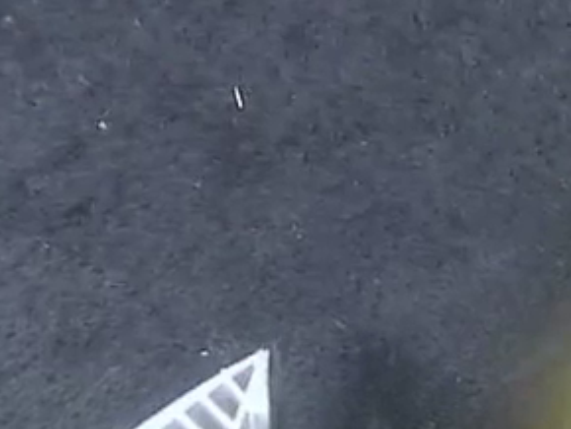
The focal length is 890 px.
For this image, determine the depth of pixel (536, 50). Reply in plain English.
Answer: The distance between the camera and pixel (536, 50) comes out to 14.6 centimeters.
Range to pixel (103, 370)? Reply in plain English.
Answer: Judging by eye, pixel (103, 370) is 14.8 centimeters from the camera.
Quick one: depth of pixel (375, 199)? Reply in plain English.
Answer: Pixel (375, 199) sits 14.7 centimeters from the camera.
